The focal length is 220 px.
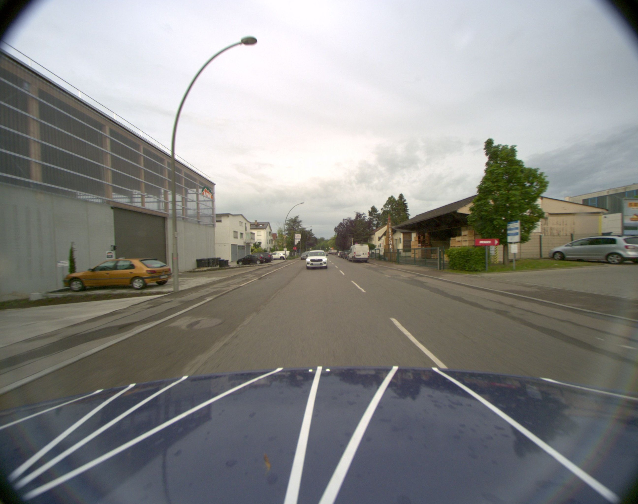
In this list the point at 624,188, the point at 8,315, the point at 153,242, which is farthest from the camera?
the point at 624,188

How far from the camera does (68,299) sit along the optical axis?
29.8 feet

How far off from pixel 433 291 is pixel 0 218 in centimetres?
2110

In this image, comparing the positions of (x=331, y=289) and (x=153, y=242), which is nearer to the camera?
(x=331, y=289)

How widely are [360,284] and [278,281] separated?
4741 millimetres

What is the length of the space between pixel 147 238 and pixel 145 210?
269 cm

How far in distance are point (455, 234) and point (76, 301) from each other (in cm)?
4452

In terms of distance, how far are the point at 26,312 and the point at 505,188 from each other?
938 inches

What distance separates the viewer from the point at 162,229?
23213mm

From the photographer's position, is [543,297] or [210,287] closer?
[543,297]

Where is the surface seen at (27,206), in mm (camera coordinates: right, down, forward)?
(-15971, -2633, 12245)

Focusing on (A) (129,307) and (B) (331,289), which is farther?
(B) (331,289)

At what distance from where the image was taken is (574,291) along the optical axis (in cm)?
822

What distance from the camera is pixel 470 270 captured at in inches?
567

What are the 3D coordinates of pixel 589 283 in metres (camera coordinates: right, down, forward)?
(11.37, 1.20, 9.47)

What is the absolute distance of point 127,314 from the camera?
6428 millimetres

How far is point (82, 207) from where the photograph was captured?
49.5 ft

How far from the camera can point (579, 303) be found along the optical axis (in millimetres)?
6917

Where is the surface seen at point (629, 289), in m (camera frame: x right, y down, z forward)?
(11.11, 1.24, 8.06)

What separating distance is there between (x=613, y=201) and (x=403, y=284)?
1869 inches

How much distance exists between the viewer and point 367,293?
879 cm

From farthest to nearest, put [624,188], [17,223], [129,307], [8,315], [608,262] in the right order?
[624,188] → [608,262] → [17,223] → [8,315] → [129,307]

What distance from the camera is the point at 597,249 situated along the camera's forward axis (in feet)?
42.5
